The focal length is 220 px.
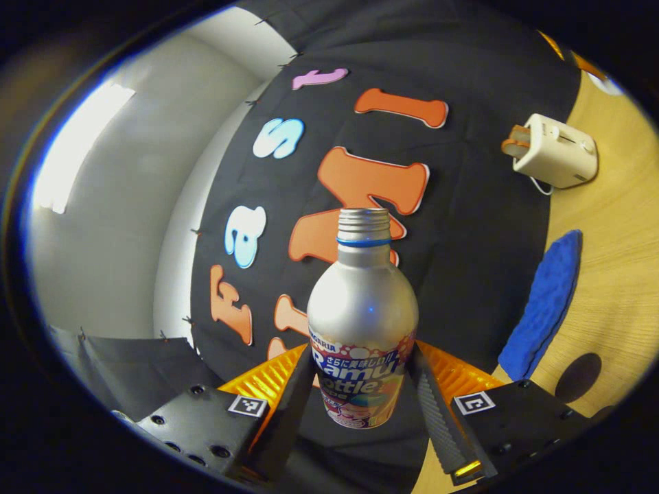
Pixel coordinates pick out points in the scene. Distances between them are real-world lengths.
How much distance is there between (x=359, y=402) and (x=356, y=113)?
32.10 inches

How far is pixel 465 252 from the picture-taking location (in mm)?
429

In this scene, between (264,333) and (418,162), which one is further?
(264,333)

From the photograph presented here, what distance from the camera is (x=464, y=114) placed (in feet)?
1.495

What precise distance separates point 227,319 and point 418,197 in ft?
2.706

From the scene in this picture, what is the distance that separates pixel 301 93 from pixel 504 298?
3.697 ft

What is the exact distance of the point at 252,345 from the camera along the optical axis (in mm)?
673

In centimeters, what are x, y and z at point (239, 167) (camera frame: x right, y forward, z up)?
(-39.5, 83.7, 38.7)

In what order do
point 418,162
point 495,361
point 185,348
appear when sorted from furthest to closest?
point 185,348, point 418,162, point 495,361

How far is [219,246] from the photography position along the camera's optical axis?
84.2 cm

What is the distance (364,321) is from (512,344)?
487mm

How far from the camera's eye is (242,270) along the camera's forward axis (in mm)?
729

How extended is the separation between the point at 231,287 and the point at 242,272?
103mm

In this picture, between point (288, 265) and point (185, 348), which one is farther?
point (185, 348)

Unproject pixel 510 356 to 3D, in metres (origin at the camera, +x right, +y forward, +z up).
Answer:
(0.368, 0.285, -0.264)

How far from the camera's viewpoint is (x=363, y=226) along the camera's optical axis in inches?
3.52

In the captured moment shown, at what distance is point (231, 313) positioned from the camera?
2.469 ft

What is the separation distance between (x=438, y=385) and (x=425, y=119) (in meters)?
0.736

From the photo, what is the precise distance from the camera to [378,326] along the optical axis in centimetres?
8.5

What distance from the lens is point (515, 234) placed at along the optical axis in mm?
402

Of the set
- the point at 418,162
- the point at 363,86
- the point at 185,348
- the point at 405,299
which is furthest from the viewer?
the point at 185,348

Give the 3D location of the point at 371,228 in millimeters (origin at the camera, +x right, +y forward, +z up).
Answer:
(17, 89, 9)

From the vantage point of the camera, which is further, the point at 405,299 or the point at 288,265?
the point at 288,265
